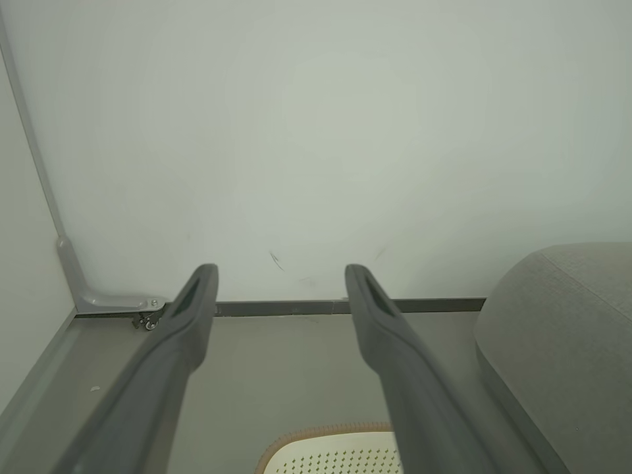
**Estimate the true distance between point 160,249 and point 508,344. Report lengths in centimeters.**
76.4

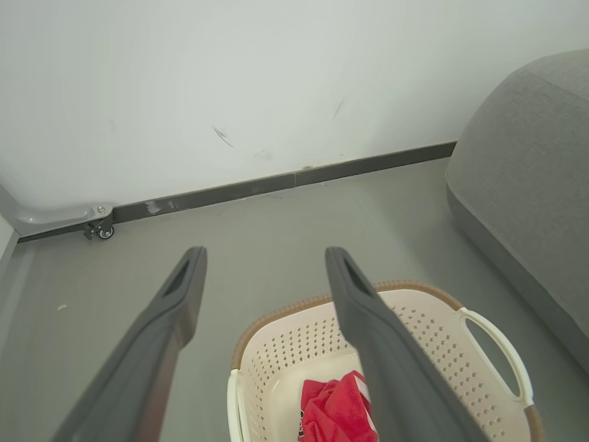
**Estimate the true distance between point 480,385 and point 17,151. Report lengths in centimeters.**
87.5

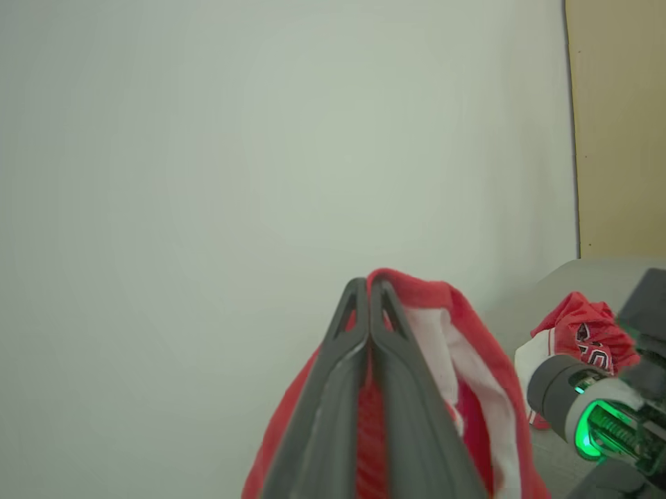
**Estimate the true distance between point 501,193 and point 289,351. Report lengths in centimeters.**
99.1

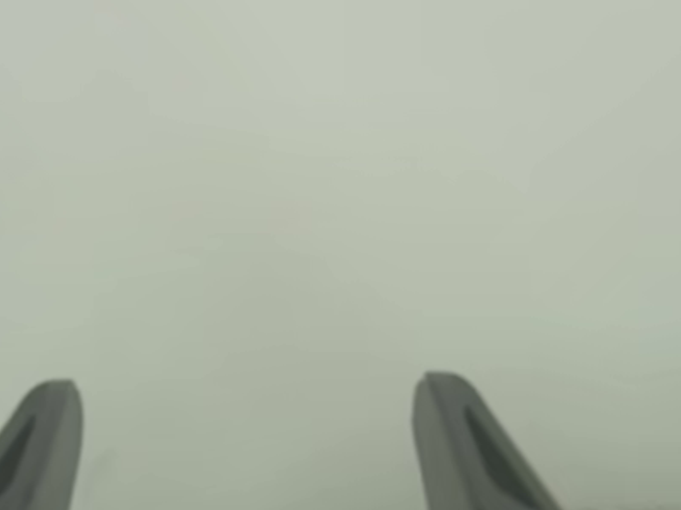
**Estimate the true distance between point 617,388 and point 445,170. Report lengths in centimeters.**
19.5

